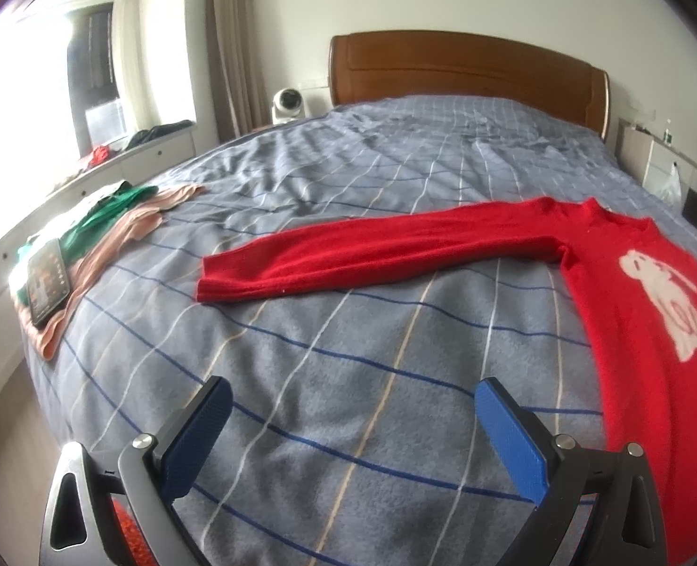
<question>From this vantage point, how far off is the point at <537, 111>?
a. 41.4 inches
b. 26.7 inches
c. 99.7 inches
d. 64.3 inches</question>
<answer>a.</answer>
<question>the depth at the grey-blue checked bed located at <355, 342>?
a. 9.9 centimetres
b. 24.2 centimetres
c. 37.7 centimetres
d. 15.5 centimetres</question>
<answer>d.</answer>
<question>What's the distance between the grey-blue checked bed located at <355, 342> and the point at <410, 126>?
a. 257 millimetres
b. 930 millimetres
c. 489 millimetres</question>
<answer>b.</answer>
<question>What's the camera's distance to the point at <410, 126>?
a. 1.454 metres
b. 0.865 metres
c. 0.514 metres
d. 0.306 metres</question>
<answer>b.</answer>
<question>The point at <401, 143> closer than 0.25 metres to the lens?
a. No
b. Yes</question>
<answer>a.</answer>
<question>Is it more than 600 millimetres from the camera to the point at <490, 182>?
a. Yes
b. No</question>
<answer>b.</answer>
